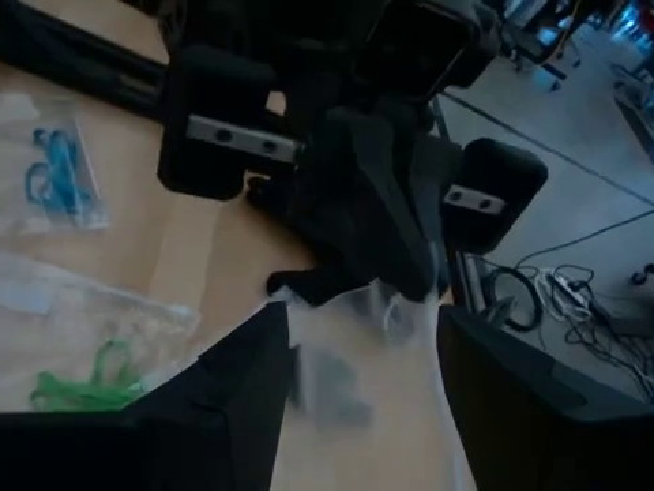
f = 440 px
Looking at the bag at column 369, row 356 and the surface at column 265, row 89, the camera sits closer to the surface at column 265, row 89.
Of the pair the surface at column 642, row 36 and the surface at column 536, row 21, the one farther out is the surface at column 642, row 36.
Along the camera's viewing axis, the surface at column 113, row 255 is 35.9 centimetres out.
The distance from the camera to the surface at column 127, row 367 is 31.6 centimetres.
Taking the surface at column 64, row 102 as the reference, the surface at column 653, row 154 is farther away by 352.6 centimetres.
